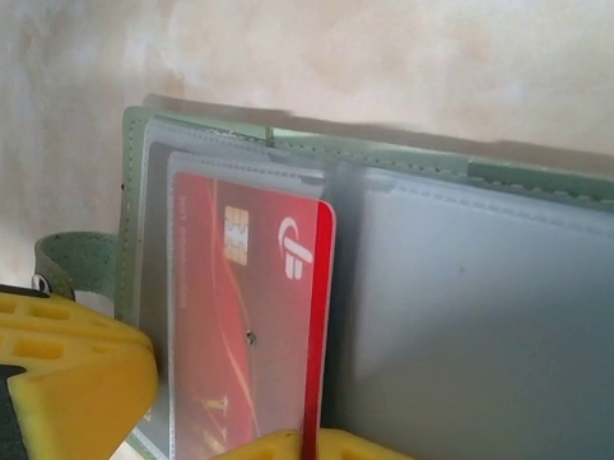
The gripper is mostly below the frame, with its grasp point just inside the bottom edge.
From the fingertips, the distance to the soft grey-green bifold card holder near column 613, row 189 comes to 6.7 cm.
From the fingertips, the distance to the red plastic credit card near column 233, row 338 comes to 3.0 cm.
